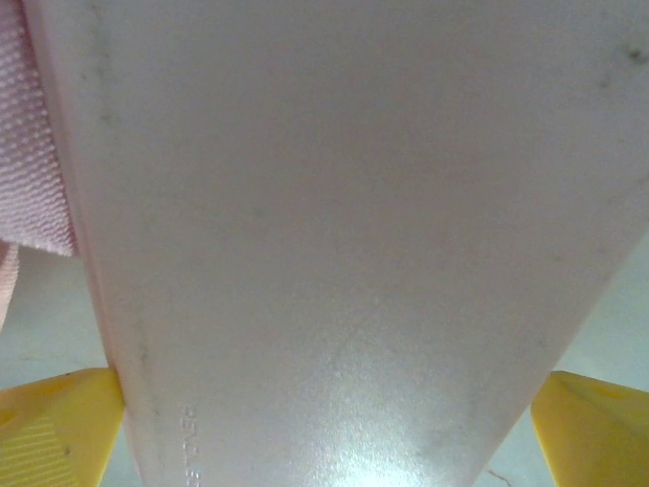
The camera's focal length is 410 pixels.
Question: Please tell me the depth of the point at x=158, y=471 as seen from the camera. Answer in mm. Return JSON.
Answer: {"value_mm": 113}

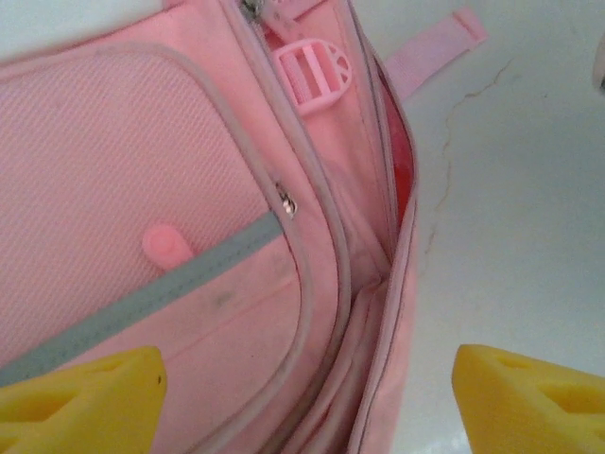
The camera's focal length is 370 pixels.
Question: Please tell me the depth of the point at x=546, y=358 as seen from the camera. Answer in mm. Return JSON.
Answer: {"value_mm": 228}

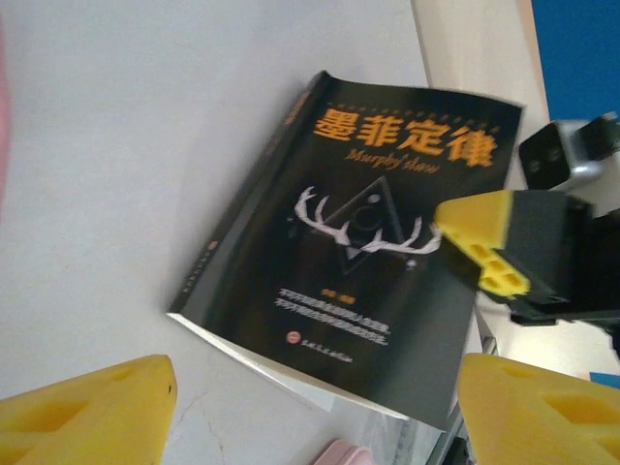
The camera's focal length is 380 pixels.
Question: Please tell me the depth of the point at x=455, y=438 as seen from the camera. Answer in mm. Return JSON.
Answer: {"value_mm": 459}

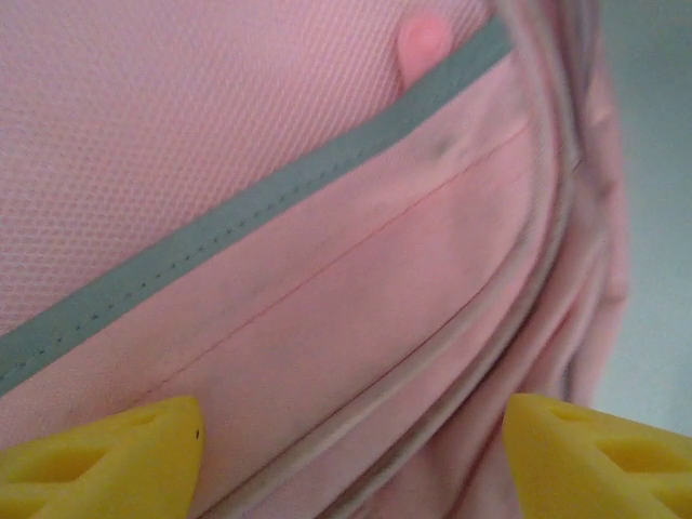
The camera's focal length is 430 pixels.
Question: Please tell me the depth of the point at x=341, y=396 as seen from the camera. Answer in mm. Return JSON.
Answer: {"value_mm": 109}

